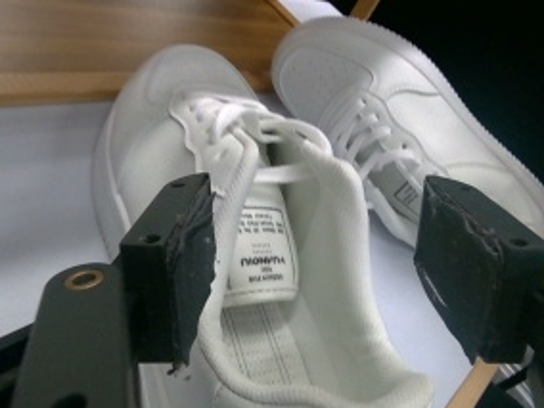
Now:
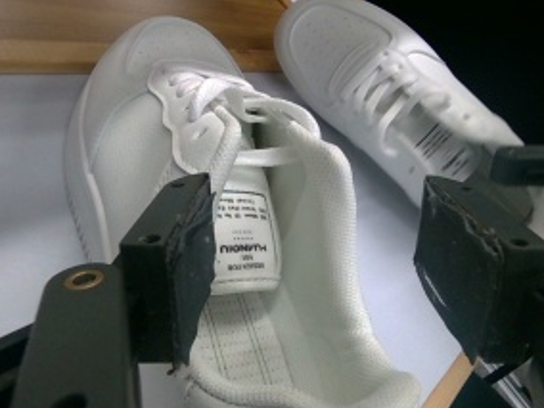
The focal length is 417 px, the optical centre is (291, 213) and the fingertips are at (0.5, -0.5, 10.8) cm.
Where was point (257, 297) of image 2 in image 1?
[277, 308]
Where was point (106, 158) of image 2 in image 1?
[133, 179]
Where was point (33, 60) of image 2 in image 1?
[61, 90]
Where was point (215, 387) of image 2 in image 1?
[242, 388]
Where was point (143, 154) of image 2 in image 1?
[168, 175]
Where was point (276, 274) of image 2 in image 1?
[294, 285]
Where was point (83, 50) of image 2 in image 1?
[106, 79]
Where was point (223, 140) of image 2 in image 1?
[242, 160]
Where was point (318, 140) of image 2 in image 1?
[330, 157]
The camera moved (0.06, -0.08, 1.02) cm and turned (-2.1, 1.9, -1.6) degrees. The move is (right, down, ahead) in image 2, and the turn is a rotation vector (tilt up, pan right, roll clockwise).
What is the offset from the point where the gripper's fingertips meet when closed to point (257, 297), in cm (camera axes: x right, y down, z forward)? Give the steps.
Same point in image 1: (277, 308)
Lens distortion: small
Corrected for the turn = (277, 308) rotated by (2.1, -1.9, 1.6) degrees = (261, 292)
Disparity in y = 292 − 297 = -5 px, too small to triangulate
Depth ≈ 19.5 cm
Right of the camera = (x − centre x) × depth / focal length = (257 − 291) × 19.5 / 417 = -1.6 cm
Down from the camera = (y − centre y) × depth / focal length = (297 − 213) × 19.5 / 417 = 3.9 cm
From the fingertips = (right, down, depth) − fingertips = (-1.6, 3.9, 19.5) − (0.5, -0.5, 10.8) = (-2.1, 4.4, 8.7) cm
Between the fingers? no
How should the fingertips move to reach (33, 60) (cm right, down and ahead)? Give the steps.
Same point in image 1: (61, 90)
Lens distortion: small
Corrected for the turn = (61, 90) rotated by (2.1, -1.9, 1.6) degrees = (44, 64)
Disparity in x = 44 − 33 = 11 px
Pixels from centre = 44 − 291 = -247 px
Depth = (focal length × move right − pixels from centre × move ahead) / disparity = (417 × 0.06 − (-247) × 1.02) / 11 = (25.02 − (-251.94)) / 11 = 276.96 / 11 = 25.2 cm
Right of the camera ≈ -15.8 cm
Down from the camera ≈ -9.3 cm
From the fingertips = (right, down, depth) − fingertips = (-15.8, -9.3, 25.2) − (0.5, -0.5, 10.8) = (-16.3, -8.8, 14.4) cm
Between the fingers? no
